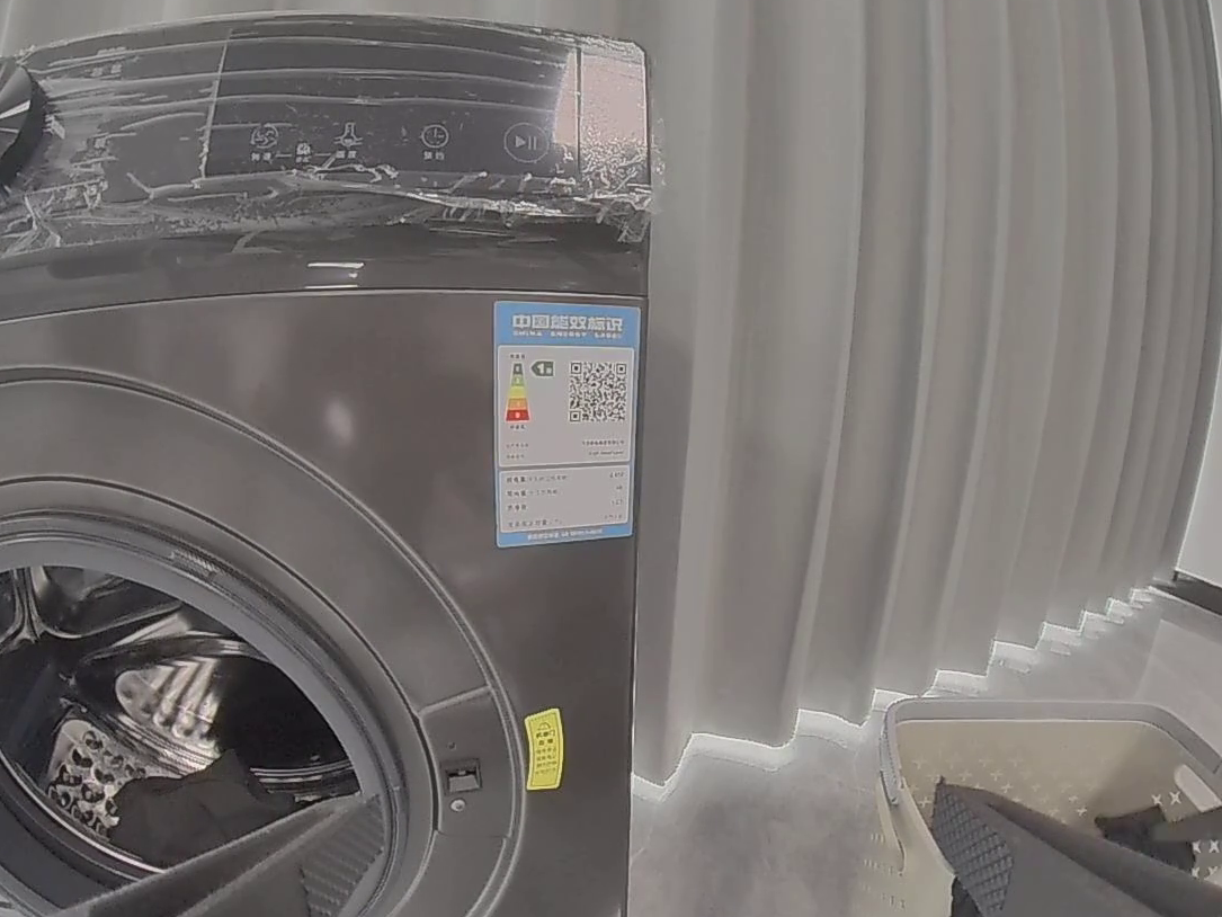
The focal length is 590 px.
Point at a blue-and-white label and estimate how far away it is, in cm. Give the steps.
Location: (567, 358)
Opposite edges: (563, 541), (567, 304)
Size in pixels = sqrt((567 - 563)**2 + (541 - 304)**2) = 237 px
Real size ~ 10.9 cm
Distance = focal length * real size / size in pixels = 590 * 10.9 / 237 = 27.1 cm
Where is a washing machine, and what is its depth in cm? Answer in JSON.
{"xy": [168, 400], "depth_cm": 19.9}
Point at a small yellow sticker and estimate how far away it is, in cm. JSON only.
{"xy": [544, 731], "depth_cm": 30.2}
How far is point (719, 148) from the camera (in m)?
0.670
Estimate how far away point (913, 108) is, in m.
0.771
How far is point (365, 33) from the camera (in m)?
0.187
